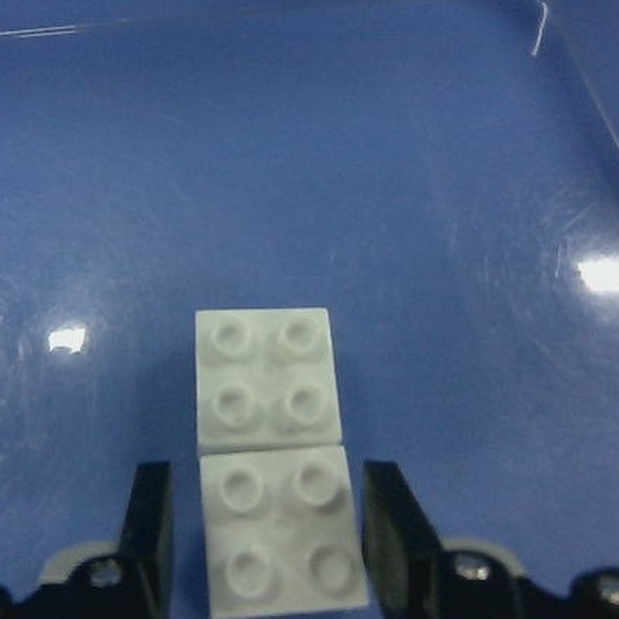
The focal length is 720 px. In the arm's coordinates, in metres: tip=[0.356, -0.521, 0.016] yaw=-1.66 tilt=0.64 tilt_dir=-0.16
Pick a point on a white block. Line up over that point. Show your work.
White block: at (278, 508)
Where the gripper would land: (268, 510)
Offset right in the picture ≈ 0.001 m
Offset up in the picture ≈ 0.000 m
Picture right, in the arm's axes = (cos(yaw), sin(yaw)) = (cos(-1.66), sin(-1.66)) = (-0.089, -0.996)
Picture up, in the arm's axes = (-sin(yaw), cos(yaw)) = (0.996, -0.089)
Move = offset right × picture right + offset up × picture up = 0.001 × (-0.089, -0.996) + 0.000 × (0.996, -0.089) = (0.000, -0.001) m
New position = tip + move = (0.356, -0.521) + (0.000, -0.001) = (0.356, -0.522) m
Length of the move = √(0.000² + (-0.001)²) = 0.001 m
Lined up before moving (within 0.02 m)? 0.001 < 0.02, so yes
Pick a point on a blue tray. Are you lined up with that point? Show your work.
Blue tray: at (409, 108)
Where the gripper would land: (268, 510)
Offset right in the picture ≈ 0.051 m
Offset up in the picture ≈ 0.122 m
Picture right, in the arm's axes = (cos(yaw), sin(yaw)) = (cos(-1.66), sin(-1.66)) = (-0.089, -0.996)
Picture up, in the arm's axes = (-sin(yaw), cos(yaw)) = (0.996, -0.089)
Move = offset right × picture right + offset up × picture up = 0.051 × (-0.089, -0.996) + 0.122 × (0.996, -0.089) = (0.117, -0.062) m
New position = tip + move = (0.356, -0.521) + (0.117, -0.062) = (0.473, -0.583) m
Length of the move = √(0.117² + (-0.062)²) = 0.132 m
Lined up (within 0.02 m)? 0.132 ≥ 0.02, so no
